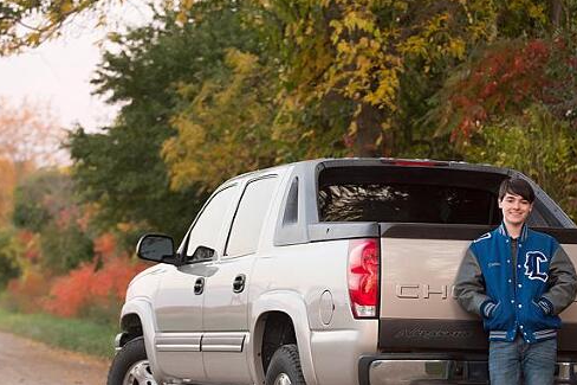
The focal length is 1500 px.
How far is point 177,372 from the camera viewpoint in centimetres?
1144

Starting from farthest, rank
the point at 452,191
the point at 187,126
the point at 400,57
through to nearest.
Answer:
the point at 187,126
the point at 400,57
the point at 452,191

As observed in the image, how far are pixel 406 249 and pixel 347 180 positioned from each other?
1.82 meters

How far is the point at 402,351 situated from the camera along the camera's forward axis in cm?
870

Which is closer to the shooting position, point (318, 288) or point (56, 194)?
point (318, 288)

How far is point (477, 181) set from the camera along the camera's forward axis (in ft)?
34.5

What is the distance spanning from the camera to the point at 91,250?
47.2 meters

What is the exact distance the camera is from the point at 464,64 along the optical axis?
16.0 metres

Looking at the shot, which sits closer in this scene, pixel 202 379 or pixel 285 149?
pixel 202 379

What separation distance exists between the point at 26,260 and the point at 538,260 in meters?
53.3

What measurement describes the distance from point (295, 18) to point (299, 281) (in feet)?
30.5

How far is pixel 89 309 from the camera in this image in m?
40.4

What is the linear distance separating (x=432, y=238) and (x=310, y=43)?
990 cm

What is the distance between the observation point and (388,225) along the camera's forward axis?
8620mm

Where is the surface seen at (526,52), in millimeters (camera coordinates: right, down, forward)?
(2268, -1328, 14256)

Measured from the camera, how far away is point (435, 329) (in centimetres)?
870

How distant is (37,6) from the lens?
17.5 metres

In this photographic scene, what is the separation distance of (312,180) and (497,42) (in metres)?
5.97

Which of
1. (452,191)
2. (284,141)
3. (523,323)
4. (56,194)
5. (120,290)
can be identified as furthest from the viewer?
(56,194)

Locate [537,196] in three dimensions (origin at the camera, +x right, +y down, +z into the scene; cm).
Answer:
(172, 2, 1032)

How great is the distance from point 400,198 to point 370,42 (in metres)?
6.81

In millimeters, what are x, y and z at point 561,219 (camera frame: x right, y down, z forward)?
(1827, 182, 10020)

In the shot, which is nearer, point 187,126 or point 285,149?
point 285,149
